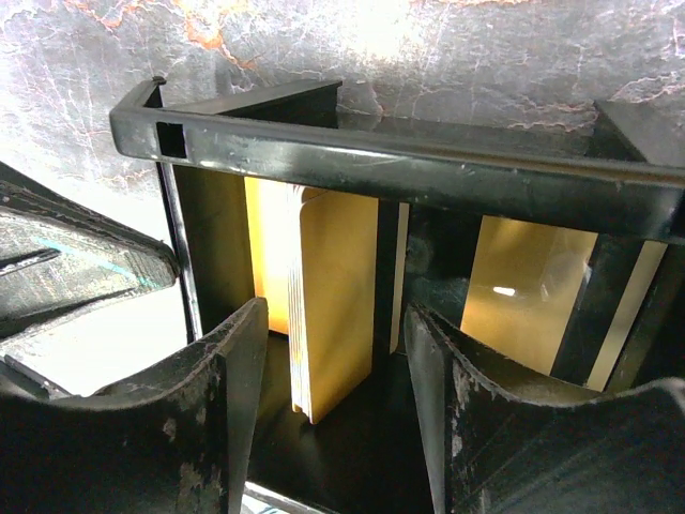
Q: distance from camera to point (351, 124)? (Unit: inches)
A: Maybe 5.7 in.
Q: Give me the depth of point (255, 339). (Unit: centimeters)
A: The camera is 12.6 cm from point (255, 339).
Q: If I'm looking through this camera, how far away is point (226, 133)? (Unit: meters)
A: That's 0.080 m.
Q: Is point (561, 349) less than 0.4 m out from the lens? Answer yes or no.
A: yes
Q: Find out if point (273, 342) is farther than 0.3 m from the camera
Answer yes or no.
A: no
